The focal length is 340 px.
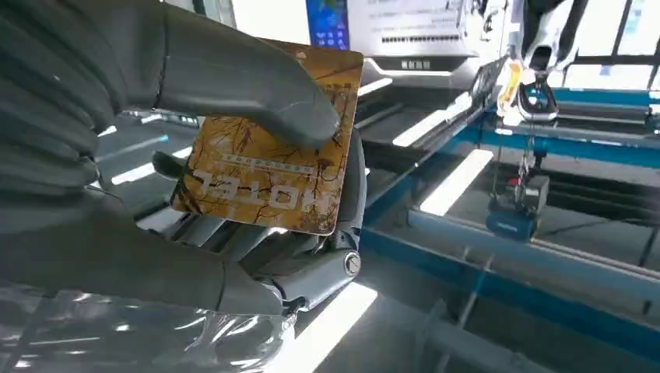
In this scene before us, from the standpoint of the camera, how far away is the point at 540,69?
5.085 ft

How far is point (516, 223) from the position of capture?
2011 millimetres

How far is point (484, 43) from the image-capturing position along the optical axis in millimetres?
6020

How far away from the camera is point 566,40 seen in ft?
4.900

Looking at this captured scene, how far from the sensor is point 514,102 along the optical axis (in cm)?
183.6
